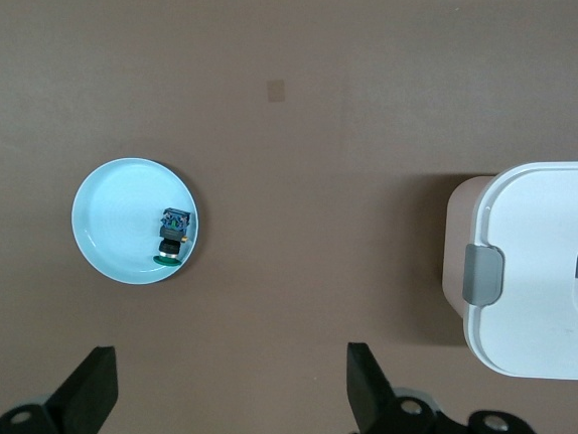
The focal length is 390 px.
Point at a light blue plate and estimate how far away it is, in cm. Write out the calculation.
Pixel: (122, 199)
Edges: (71, 221), (196, 221)
Span in pixels = 196 - 71 = 125 px
Physical span ≈ 18.1 cm
Depth = focal length × physical span / span in pixels = 390 × 18.1 / 125 = 56.5 cm
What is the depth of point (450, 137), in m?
0.54
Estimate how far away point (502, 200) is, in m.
0.40
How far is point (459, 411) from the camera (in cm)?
58.9
